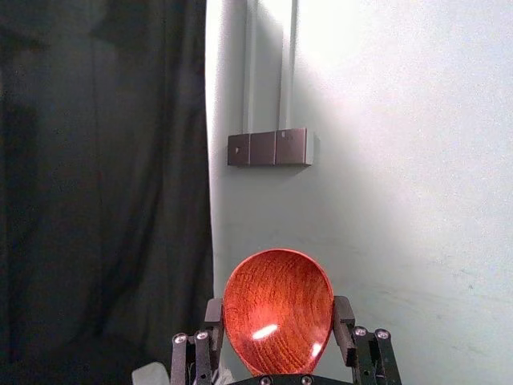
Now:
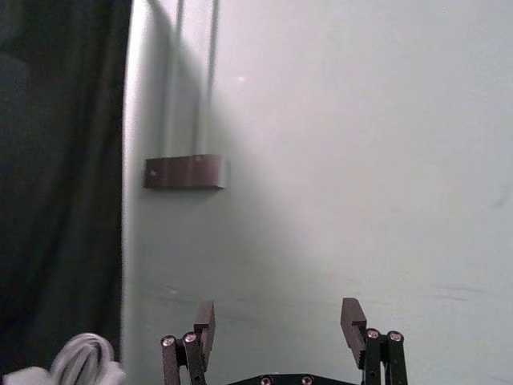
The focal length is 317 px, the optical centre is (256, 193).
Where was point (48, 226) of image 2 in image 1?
[144, 205]
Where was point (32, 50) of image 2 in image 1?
[118, 34]
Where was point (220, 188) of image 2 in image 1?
[307, 165]
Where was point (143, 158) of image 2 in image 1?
[226, 135]
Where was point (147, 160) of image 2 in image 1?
[230, 137]
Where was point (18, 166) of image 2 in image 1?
[115, 150]
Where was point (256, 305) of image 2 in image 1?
[348, 289]
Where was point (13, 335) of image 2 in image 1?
[124, 301]
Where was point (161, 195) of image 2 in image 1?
[245, 172]
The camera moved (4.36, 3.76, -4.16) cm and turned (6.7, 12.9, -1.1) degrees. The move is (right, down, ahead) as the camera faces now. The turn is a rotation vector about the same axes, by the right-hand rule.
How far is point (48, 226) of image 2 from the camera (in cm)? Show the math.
In image 1: (144, 205)
Lens distortion: small
Without the rotation = (144, 205) rotated by (-6.7, -12.9, 1.1) degrees = (52, 243)
Disparity in y = 243 - 226 = 17 px
Pixels from centre = 243 - 193 = 50 px
Depth = (focal length · move down - pixels from centre · move ahead) / disparity = (317 · 3.76 - 50 · (-4.16)) / 17 = (1191.92 - (-208)) / 17 = 1399.92 / 17 = 82.3 cm
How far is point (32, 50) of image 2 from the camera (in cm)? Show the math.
In image 1: (118, 34)
Lens distortion: small
Without the rotation = (118, 34) rotated by (-6.7, -12.9, 1.1) degrees = (36, 57)
Disparity in y = 57 - 50 = 7 px, too small to triangulate
Depth ≈ 79.1 cm
